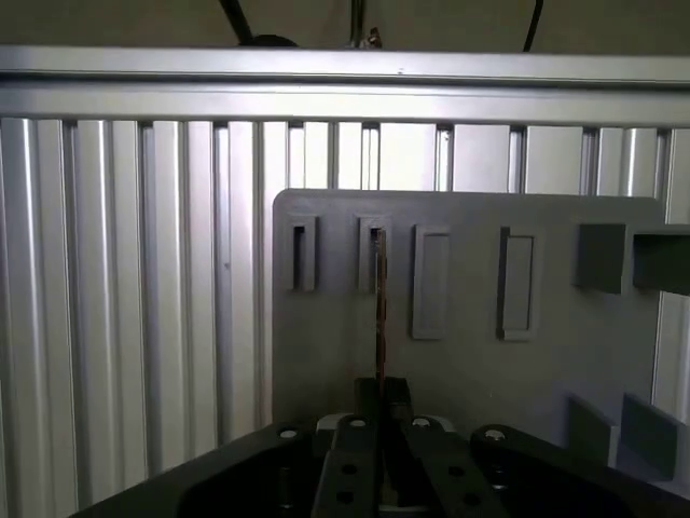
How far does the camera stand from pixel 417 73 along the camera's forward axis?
22.2cm

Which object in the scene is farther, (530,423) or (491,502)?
(530,423)

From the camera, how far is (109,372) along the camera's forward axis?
23.3cm

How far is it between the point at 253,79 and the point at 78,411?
0.206m

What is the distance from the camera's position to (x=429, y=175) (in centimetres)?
22.5

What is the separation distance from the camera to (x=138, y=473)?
0.781ft

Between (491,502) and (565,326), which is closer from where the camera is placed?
(491,502)

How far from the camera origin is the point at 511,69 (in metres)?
0.222

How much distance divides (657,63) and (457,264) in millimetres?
150

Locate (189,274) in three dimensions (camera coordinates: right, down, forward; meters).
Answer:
(-0.085, 0.006, 0.230)

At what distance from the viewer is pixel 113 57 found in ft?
0.716

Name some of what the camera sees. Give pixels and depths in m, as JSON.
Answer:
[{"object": "flat grey plastic fixture plate", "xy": [538, 368], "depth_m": 0.228}]

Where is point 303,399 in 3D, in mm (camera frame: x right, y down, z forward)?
(-23, 73, 228)

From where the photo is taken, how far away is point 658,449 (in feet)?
0.679

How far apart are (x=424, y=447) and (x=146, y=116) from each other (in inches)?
8.33

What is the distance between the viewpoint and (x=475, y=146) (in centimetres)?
22.5

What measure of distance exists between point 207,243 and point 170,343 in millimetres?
59
